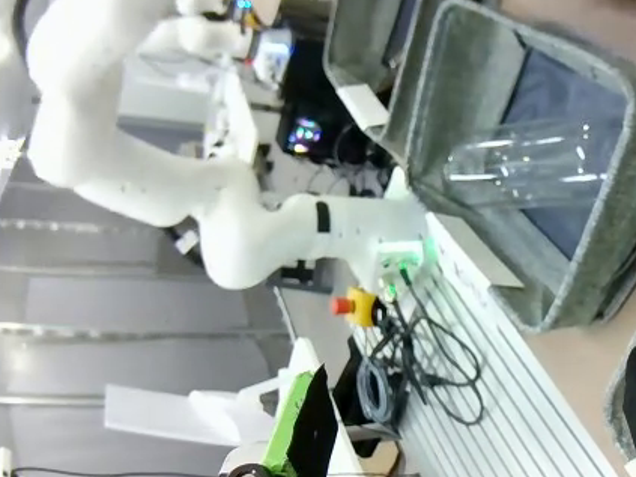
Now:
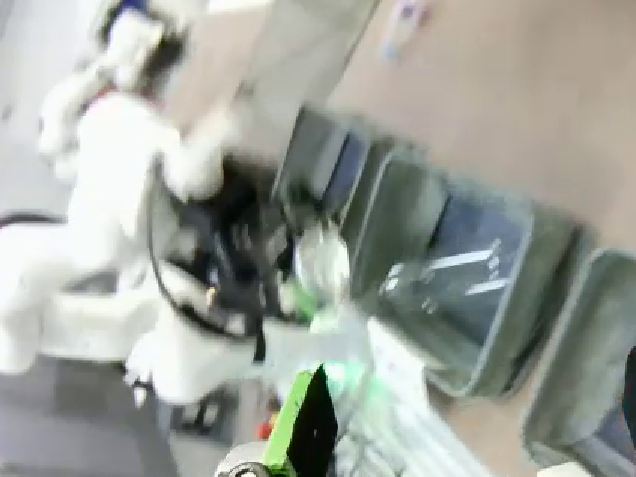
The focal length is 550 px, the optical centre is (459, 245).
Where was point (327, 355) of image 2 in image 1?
[401, 231]
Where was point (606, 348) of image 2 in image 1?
out of view
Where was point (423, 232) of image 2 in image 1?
[495, 101]
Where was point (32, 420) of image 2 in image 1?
[129, 291]
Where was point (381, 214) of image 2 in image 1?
[441, 79]
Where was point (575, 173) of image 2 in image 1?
out of view
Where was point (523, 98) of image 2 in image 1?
out of view
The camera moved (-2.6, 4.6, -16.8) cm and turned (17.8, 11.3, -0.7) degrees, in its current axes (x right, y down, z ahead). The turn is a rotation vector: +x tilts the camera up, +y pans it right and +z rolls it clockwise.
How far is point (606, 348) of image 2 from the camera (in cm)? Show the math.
Same point in image 1: out of view, so can't triangulate
Depth ~ 52.6 cm
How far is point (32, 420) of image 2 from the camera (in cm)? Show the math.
Same point in image 1: (129, 291)
Lens distortion: too large to triangulate
Depth ~ 269.8 cm
